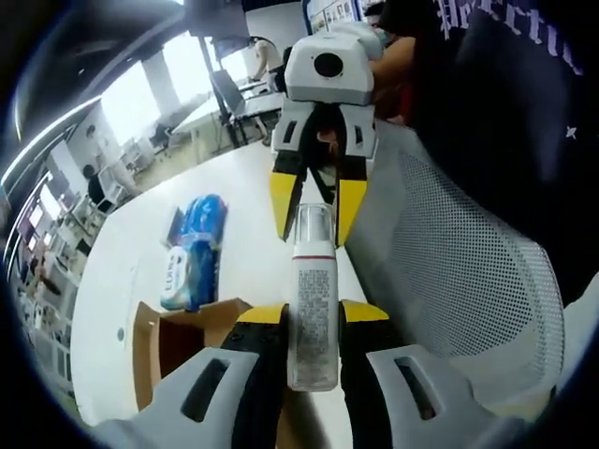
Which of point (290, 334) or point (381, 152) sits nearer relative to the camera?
point (290, 334)

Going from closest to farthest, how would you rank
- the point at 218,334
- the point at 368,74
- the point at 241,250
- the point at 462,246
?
the point at 368,74 < the point at 462,246 < the point at 218,334 < the point at 241,250

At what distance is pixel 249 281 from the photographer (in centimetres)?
33.5

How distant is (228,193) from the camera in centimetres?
53.4

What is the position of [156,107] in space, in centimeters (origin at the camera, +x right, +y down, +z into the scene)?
(-357.9, -258.3, 311.5)

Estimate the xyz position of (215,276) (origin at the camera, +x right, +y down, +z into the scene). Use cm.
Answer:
(-18.4, 12.0, 35.2)

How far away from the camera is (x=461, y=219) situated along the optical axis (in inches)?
6.28

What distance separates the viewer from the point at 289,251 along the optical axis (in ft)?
1.196

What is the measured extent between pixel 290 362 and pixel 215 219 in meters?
0.402

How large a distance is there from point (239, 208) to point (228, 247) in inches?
4.69

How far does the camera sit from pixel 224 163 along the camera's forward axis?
2.228ft

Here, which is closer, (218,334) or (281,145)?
(281,145)

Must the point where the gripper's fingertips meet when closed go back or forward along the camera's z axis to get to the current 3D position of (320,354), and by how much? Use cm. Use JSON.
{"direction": "back", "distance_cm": 4.1}

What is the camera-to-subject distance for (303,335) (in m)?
0.090

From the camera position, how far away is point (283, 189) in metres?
0.139

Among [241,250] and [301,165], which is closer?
[301,165]

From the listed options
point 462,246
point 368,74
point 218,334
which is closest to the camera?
point 368,74

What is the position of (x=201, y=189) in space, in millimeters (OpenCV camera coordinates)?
(-352, -89, 587)

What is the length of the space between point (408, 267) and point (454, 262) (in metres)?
0.077

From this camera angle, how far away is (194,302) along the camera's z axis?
0.270 meters

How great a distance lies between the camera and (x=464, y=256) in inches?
6.07

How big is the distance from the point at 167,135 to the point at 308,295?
4955mm

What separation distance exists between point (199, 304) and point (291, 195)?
0.910 ft

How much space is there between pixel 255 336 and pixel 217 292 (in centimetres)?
31.0

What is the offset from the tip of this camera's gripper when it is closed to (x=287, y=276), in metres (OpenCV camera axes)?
(-0.032, 0.053, 0.205)

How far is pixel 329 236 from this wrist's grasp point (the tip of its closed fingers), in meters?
0.041

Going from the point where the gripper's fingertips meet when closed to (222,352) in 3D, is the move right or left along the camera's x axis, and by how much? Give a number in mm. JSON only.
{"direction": "left", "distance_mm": 30}
